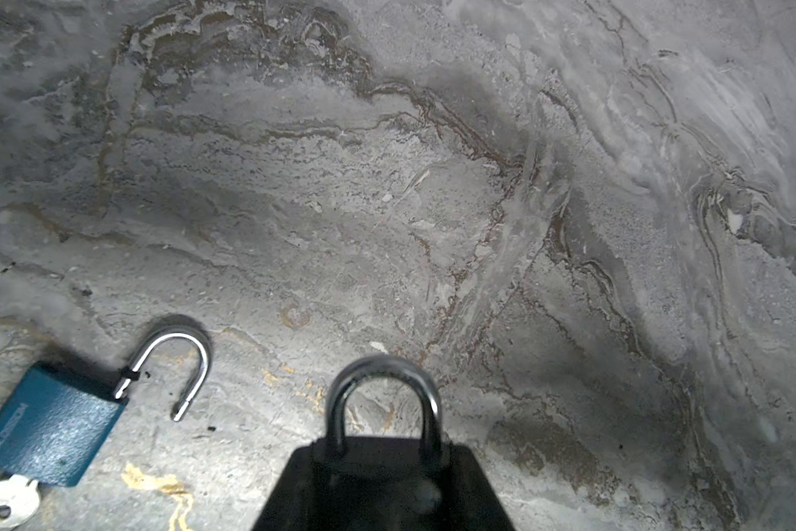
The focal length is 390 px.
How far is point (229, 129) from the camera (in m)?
0.187
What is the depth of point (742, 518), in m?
0.327
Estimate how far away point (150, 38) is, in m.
0.175
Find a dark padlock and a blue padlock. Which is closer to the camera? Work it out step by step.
Dark padlock: pixel (380, 480), depth: about 8.0 cm
Blue padlock: pixel (47, 432), depth: about 15.1 cm
Comparison: 8.0 < 15.1
Answer: dark padlock
